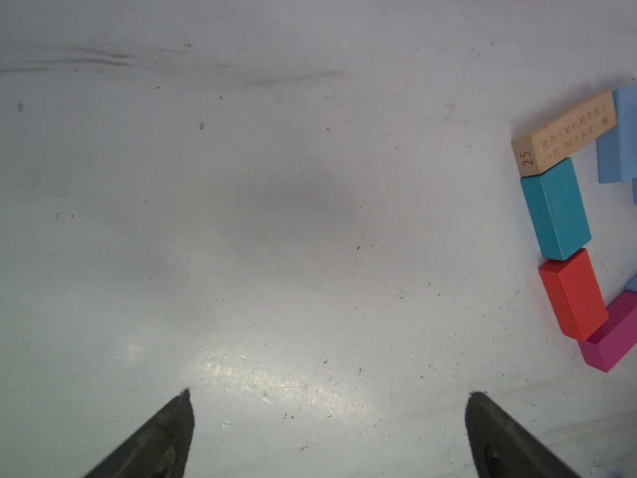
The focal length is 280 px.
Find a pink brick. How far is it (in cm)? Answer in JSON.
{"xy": [631, 320], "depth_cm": 21.5}
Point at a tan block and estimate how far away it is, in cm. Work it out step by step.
Location: (587, 120)
Endpoints: (557, 117), (575, 150)
Size in pixels = √((575 − 557)² + (150 − 117)²) = 38 px
True size ≈ 2.6 cm
Distance from the camera = focal length × true size ÷ size in pixels = 280 × 2.6 ÷ 38 = 19.2 cm
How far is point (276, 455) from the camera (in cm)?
16.7
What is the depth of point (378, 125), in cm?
15.9
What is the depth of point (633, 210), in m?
0.225
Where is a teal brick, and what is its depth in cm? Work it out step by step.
Location: (551, 191)
Endpoints: (546, 171), (570, 256)
Size in pixels = √((570 − 546)² + (256 − 171)²) = 88 px
True size ≈ 5.9 cm
Distance from the camera = focal length × true size ÷ size in pixels = 280 × 5.9 ÷ 88 = 18.8 cm
